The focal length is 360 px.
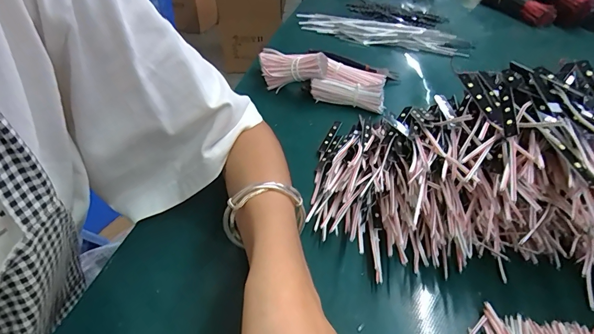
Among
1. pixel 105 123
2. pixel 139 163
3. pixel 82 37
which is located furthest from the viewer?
pixel 139 163

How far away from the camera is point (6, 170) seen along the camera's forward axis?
0.580 ft

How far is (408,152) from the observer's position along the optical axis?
30.7 cm

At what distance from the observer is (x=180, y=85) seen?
256 millimetres

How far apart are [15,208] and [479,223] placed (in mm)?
305

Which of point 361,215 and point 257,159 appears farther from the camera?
point 361,215

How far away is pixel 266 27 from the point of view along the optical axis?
2030 millimetres

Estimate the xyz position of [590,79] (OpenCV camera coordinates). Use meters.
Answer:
(0.215, -0.064, 0.266)

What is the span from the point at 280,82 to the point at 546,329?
0.38m

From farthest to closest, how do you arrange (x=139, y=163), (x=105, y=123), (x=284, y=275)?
(x=139, y=163) → (x=105, y=123) → (x=284, y=275)

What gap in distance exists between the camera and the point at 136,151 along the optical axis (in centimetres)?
27.1

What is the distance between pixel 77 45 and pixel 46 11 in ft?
0.08

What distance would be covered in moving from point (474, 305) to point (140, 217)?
272 millimetres

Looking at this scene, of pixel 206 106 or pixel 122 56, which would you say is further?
pixel 206 106

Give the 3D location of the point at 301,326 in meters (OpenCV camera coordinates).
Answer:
(0.002, 0.072, 0.164)

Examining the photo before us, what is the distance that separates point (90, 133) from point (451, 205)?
0.876 feet

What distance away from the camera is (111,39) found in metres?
0.22

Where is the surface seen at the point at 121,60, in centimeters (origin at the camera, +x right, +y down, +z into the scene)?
(-11.0, -6.6, 22.7)

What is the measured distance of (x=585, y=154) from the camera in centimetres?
23.3

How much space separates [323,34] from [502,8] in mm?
428

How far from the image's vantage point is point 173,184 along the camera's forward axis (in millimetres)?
312

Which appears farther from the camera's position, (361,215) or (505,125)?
(361,215)

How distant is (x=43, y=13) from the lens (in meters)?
0.19
